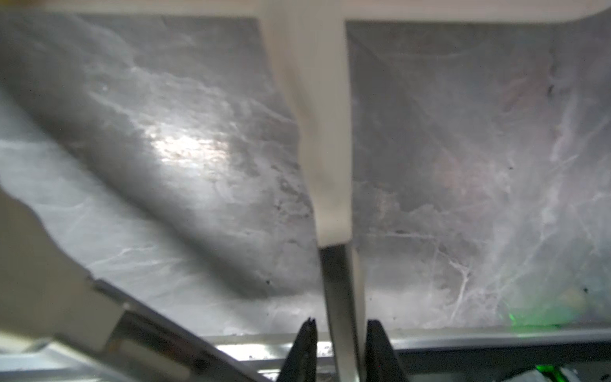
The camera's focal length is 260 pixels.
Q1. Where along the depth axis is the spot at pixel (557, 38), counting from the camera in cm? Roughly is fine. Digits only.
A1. 7

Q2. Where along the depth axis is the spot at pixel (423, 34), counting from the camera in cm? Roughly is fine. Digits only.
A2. 7

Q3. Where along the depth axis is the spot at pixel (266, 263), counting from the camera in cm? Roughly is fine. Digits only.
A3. 11

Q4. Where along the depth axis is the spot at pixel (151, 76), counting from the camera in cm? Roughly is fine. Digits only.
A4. 8

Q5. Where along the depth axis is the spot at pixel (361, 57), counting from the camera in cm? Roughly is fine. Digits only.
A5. 7

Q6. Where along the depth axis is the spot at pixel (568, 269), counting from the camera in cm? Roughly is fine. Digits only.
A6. 11

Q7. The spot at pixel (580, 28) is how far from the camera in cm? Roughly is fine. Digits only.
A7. 7

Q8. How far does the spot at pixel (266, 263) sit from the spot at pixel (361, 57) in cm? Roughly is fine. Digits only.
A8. 8

